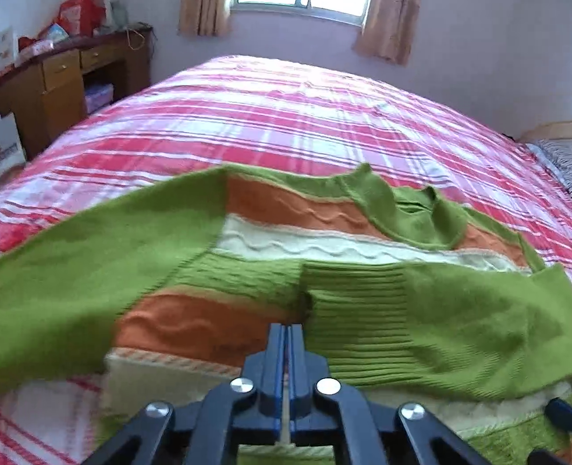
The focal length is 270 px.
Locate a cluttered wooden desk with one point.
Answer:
[66, 80]

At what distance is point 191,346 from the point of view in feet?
0.362

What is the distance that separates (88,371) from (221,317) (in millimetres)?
83

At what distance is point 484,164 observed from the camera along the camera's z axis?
0.472 meters

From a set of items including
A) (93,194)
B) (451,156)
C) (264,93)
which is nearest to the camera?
(93,194)

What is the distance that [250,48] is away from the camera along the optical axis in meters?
1.663

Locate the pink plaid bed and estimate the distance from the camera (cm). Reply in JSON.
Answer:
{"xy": [293, 107], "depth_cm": 45.5}

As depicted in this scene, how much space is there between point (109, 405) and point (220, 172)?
0.180 metres

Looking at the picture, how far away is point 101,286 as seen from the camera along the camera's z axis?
0.417 feet

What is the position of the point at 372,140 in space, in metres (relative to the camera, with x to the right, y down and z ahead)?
(0.134, -0.146, 0.393)

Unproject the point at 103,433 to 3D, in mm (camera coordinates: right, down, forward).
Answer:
(-85, 89, 77)

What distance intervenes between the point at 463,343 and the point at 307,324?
108 millimetres

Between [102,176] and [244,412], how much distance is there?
10.08 inches

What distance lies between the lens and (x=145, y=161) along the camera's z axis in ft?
0.813

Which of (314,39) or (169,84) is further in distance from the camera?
(314,39)

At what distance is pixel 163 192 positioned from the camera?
0.644ft

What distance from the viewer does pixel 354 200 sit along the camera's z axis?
0.236 meters

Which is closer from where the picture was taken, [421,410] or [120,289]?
[421,410]

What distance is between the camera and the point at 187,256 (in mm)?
154
